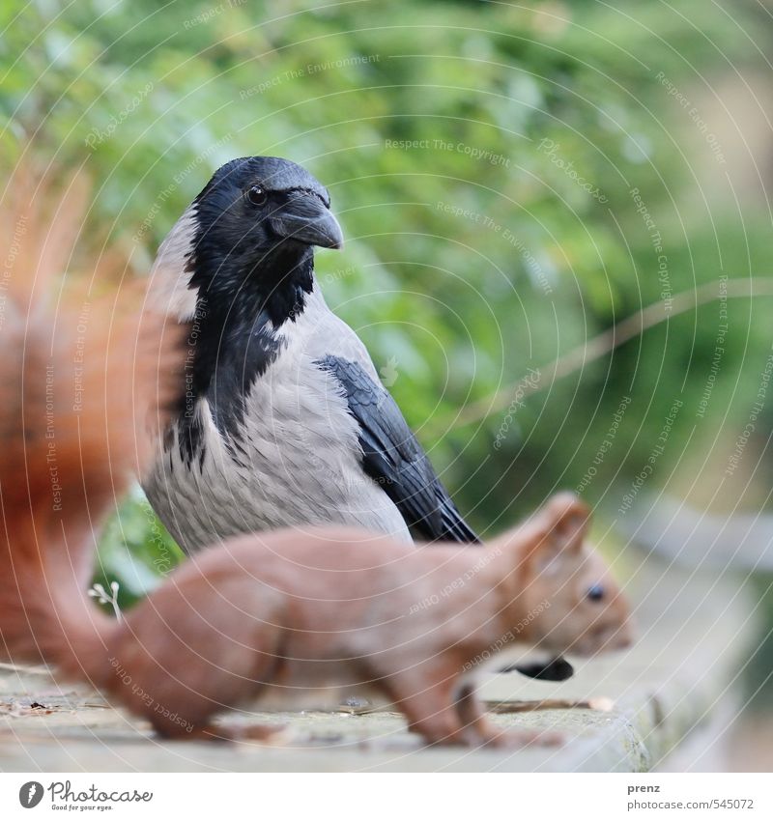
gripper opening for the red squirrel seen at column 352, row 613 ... 70mm.
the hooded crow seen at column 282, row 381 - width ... 123mm.
